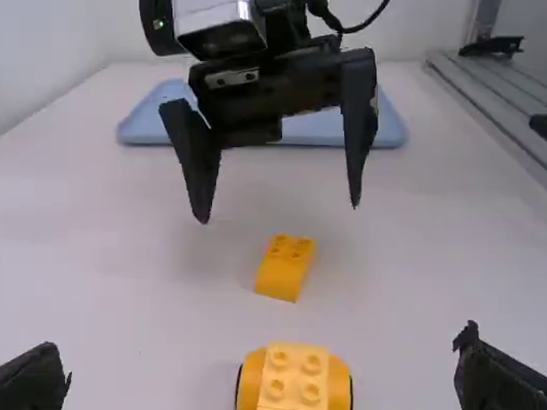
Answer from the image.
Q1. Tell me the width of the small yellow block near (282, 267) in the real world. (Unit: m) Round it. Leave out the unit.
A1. 0.03

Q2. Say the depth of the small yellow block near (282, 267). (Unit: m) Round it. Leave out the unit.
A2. 0.29

